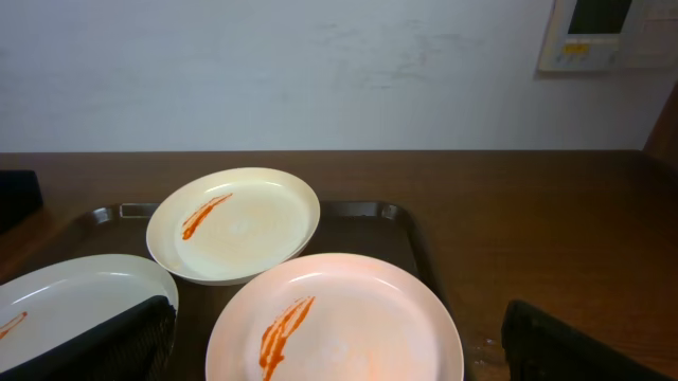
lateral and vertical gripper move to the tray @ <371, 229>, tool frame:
4.1 cm to the right, then 14.5 cm down
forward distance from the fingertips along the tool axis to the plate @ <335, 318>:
15.0 cm
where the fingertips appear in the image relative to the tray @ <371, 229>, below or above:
below
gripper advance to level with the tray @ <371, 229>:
28.7 cm
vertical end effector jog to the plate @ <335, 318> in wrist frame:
15.1 cm down
